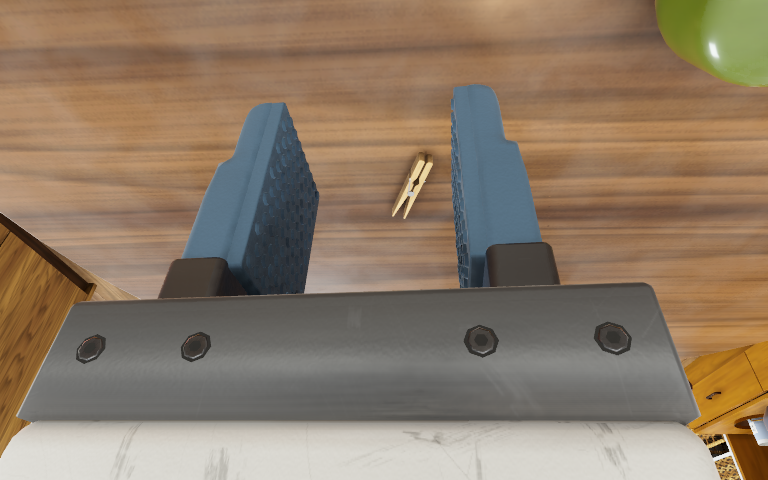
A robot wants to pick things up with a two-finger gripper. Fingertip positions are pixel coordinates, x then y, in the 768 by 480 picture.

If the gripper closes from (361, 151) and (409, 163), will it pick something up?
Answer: No

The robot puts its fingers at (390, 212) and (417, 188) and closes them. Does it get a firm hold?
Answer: No

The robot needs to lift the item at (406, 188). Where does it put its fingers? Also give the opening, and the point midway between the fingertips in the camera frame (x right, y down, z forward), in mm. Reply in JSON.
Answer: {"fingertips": [[391, 179], [430, 188]], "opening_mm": 35, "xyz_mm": [23, -47, 374]}

